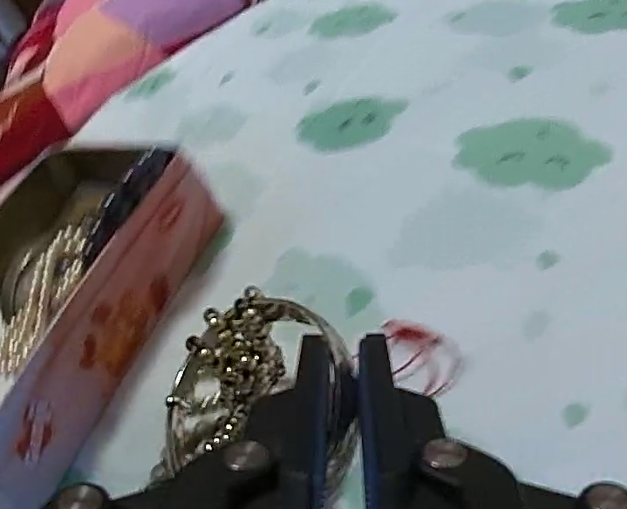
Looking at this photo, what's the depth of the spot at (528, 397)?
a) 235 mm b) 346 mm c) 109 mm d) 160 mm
d
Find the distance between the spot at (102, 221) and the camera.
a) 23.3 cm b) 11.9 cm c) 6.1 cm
a
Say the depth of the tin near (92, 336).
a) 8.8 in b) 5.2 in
a
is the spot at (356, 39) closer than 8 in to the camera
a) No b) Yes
a
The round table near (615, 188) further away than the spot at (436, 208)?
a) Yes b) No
b
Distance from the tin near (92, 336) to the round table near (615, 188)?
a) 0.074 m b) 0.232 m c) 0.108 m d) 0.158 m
b
